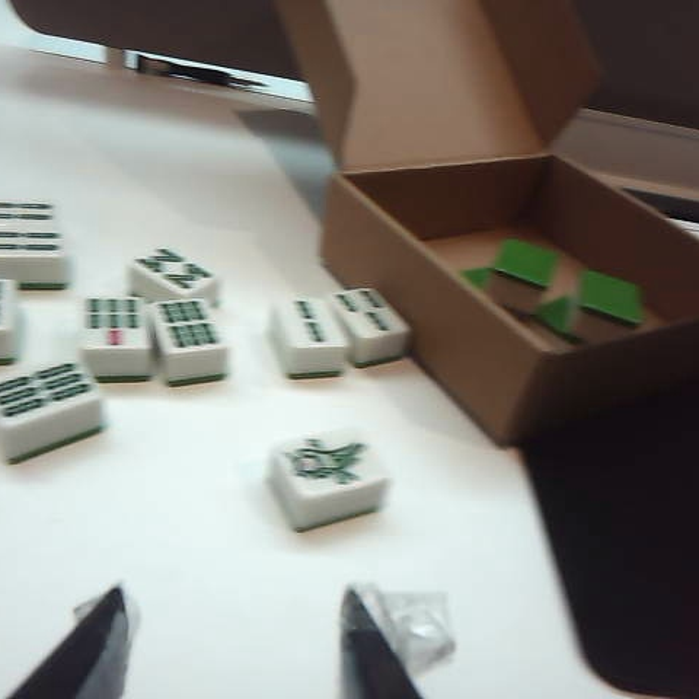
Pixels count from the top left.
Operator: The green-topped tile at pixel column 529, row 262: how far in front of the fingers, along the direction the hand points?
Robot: 0.299 m.
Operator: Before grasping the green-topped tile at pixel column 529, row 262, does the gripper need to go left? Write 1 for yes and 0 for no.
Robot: 0
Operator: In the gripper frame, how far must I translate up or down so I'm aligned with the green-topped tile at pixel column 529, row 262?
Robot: Down by 0.063 m.
